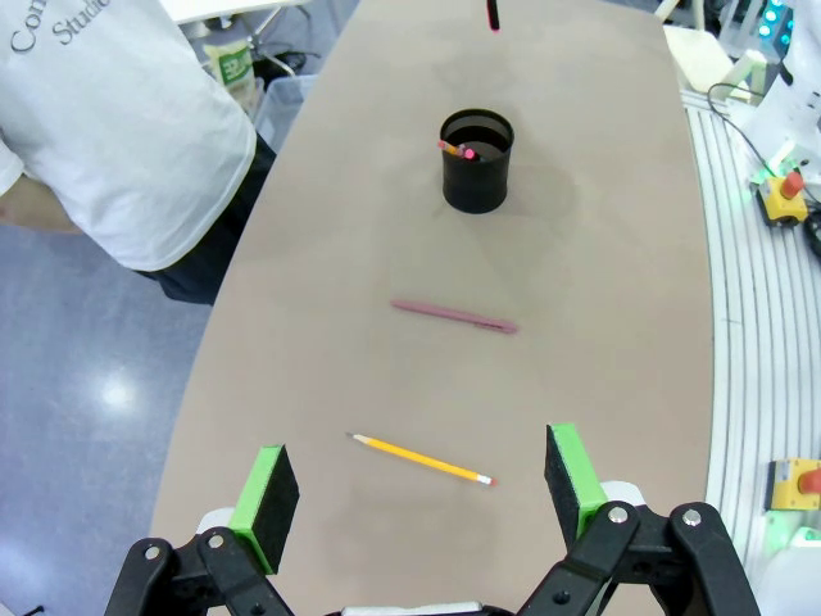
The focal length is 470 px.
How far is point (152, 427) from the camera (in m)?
1.474
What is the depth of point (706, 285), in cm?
49.9
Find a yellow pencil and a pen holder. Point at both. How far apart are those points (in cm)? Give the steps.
Yellow pencil: at (368, 442), depth ≈ 46.8 cm
Pen holder: at (475, 186), depth ≈ 51.3 cm
Gap across the image ≈ 30.1 cm
Depth gap = 51.3 − 46.8 = 4.5 cm
Straight-line distance = √(gap across the image² + depth gap²) = √(30.1² + 4.5²) = 30.4 cm
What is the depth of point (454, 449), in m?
0.462
